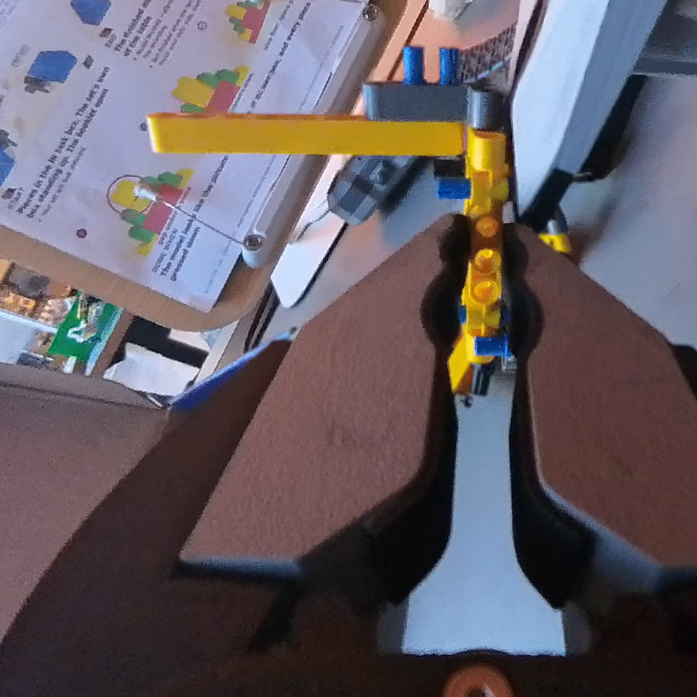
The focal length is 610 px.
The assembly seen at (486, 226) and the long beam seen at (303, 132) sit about 4.8 cm from each other.
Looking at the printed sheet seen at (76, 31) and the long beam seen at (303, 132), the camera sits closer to the long beam.
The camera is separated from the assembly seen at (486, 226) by 12.9 cm.
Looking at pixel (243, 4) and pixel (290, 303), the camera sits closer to pixel (243, 4).
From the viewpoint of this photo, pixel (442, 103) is 13.3 cm away.
